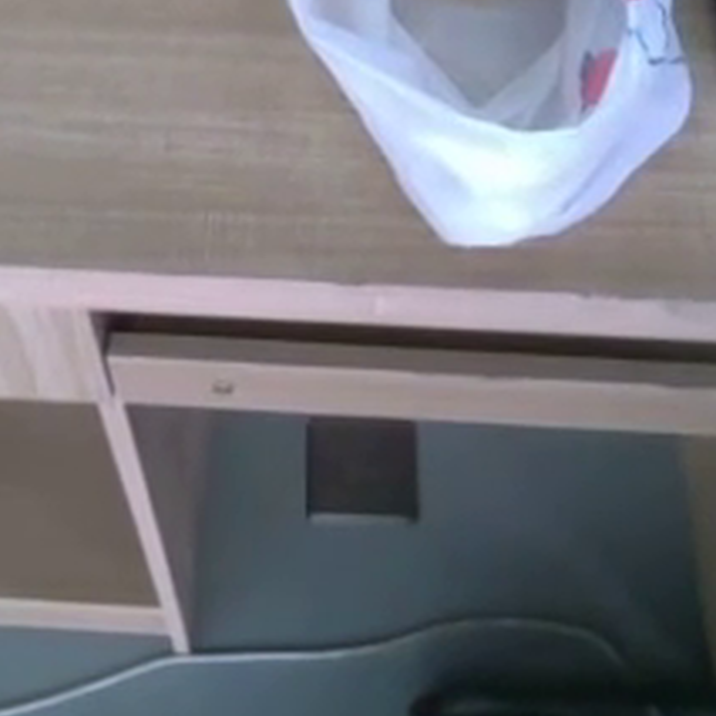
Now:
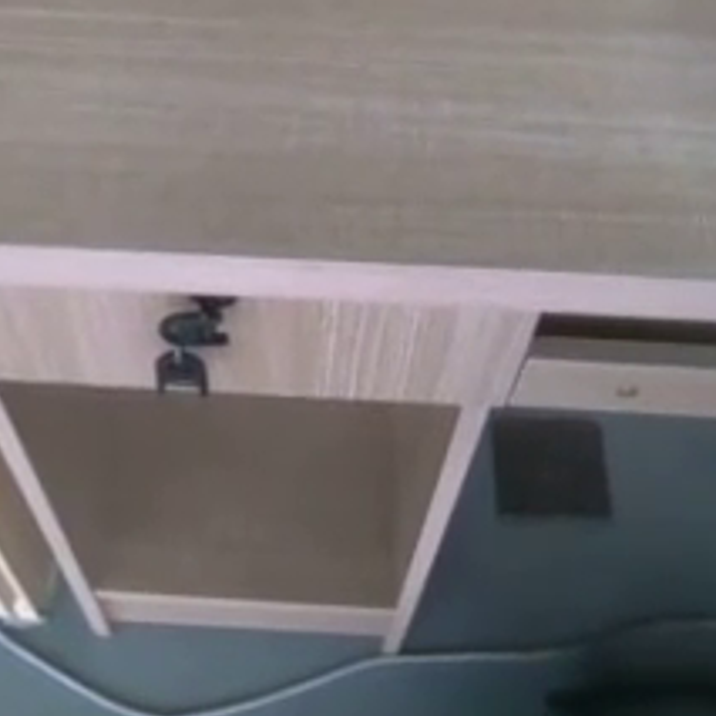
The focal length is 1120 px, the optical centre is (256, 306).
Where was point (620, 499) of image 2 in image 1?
[426, 499]
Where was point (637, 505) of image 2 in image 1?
[444, 505]
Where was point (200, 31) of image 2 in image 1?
out of view
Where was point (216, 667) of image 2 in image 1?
[10, 665]
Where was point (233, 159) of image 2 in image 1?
out of view
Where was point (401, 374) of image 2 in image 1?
out of view
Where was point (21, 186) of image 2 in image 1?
out of view
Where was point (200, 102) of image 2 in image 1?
out of view
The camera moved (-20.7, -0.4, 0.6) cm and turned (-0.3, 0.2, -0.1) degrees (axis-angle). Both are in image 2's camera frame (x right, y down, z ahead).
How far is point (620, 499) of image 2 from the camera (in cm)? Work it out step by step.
Same point in image 1: (426, 499)
Lens distortion: small
With the camera's turn undone = (426, 499) rotated by (0.3, -0.2, 0.1) degrees = (422, 493)
Disparity in x = 422 - 620 = -198 px
Pixels from centre = 422 - 256 = 166 px
Depth = (focal length × move right - pixels from centre × move ahead) / disparity = (1120 × (-20.7) - 166 × 0.6) / (-198) = (-23184 - 99.6) / (-198) = -23283.6 / (-198) = 117.6 cm
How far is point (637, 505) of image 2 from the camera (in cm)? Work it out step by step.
Same point in image 1: (444, 505)
Lens distortion: small
With the camera's turn undone = (444, 505) rotated by (0.3, -0.2, 0.1) degrees = (439, 499)
Disparity in x = 439 - 637 = -198 px
Pixels from centre = 439 - 256 = 183 px
Depth = (focal length × move right - pixels from centre × move ahead) / disparity = (1120 × (-20.7) - 183 × 0.6) / (-198) = (-23184 - 109.8) / (-198) = -23293.8 / (-198) = 117.6 cm
